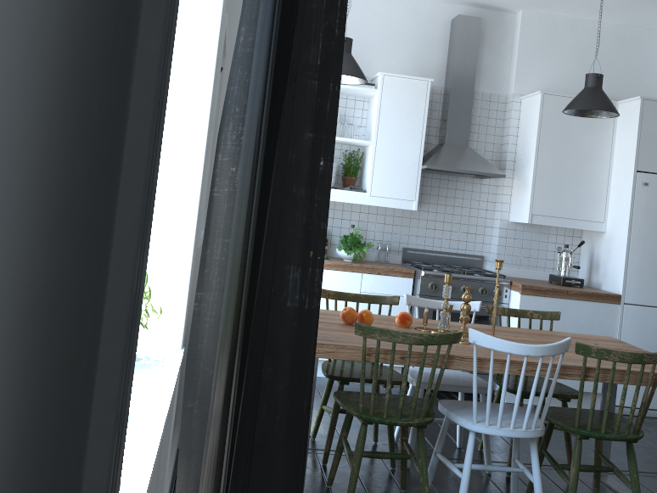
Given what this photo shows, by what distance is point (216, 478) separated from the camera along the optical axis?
0.77 metres

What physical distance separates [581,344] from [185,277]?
1.77 metres

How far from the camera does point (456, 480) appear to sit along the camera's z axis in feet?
12.6

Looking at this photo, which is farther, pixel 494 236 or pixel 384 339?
pixel 494 236

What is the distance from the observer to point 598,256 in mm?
5987

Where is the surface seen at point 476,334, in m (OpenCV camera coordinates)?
(0.62, 0.37, 3.17)

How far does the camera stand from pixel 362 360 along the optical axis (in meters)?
3.13

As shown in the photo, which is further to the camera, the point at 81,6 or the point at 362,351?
the point at 362,351

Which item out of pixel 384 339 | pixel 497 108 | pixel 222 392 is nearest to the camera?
pixel 222 392

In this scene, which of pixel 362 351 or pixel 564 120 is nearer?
pixel 362 351

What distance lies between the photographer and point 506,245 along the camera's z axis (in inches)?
244

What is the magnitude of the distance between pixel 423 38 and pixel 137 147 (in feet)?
18.7

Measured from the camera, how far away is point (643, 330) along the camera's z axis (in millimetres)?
5634

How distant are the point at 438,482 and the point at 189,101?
92.6 inches

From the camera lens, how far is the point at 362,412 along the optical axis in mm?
3202

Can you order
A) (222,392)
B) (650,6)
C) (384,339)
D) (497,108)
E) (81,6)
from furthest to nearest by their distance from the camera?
(497,108), (650,6), (384,339), (222,392), (81,6)

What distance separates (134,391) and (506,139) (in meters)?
4.88

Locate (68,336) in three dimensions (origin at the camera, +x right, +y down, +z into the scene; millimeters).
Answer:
(-203, 70, 593)

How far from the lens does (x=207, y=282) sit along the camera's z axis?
113cm

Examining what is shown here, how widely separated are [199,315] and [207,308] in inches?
0.6

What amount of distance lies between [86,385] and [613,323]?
5.45 meters

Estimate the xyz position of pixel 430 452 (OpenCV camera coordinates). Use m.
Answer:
(0.56, 1.12, 4.22)

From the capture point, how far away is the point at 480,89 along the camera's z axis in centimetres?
622
